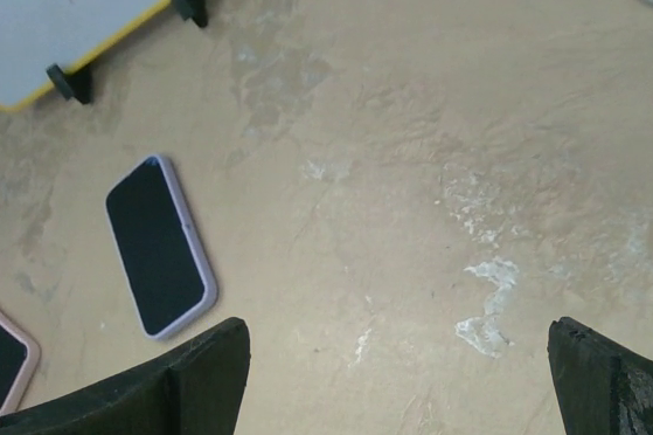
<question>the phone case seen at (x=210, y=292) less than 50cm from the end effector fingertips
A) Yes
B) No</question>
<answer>A</answer>
